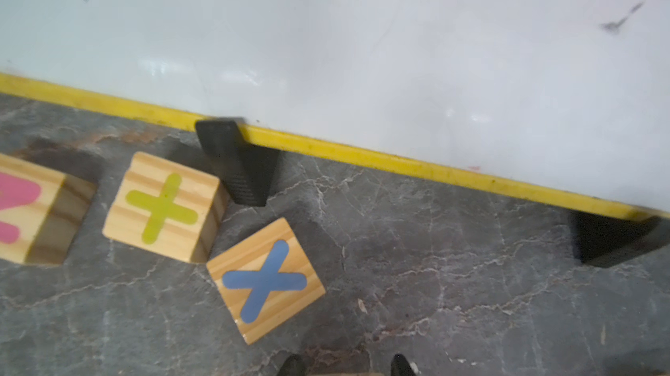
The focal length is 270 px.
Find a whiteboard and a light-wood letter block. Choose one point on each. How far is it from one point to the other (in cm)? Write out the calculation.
Whiteboard: at (570, 92), depth ≈ 7.4 cm
Light-wood letter block: at (264, 276), depth ≈ 9.0 cm
Gap across the image ≈ 10.3 cm
Depth gap = 9.0 - 7.4 = 1.6 cm
Straight-line distance = √(gap across the image² + depth gap²) = √(10.3² + 1.6²) = 10.4 cm
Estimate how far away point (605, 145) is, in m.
0.084
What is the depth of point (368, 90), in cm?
7.6
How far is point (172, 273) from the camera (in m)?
0.100
